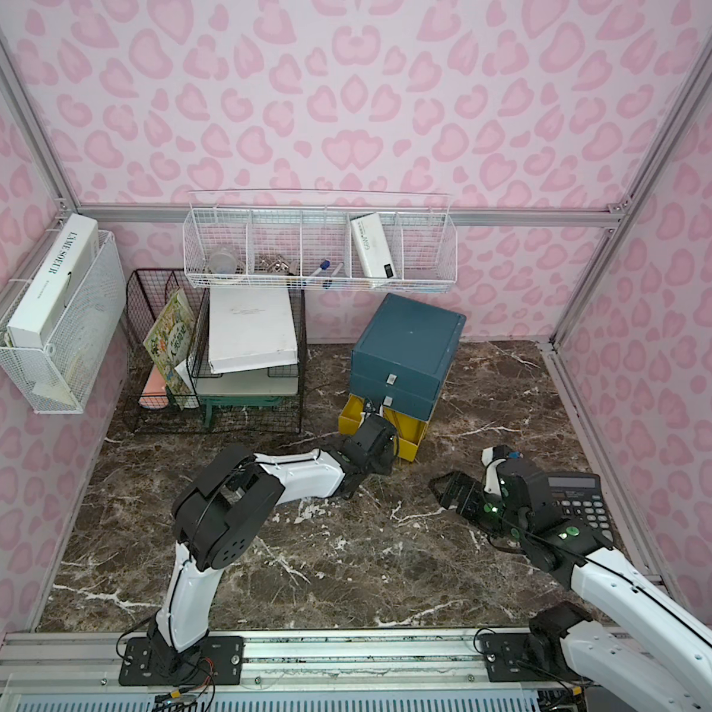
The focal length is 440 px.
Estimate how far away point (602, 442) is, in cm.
107.2
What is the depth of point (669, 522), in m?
0.894
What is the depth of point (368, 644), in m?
0.777
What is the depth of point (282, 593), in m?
0.822
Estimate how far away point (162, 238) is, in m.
1.037
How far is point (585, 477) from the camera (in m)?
0.976
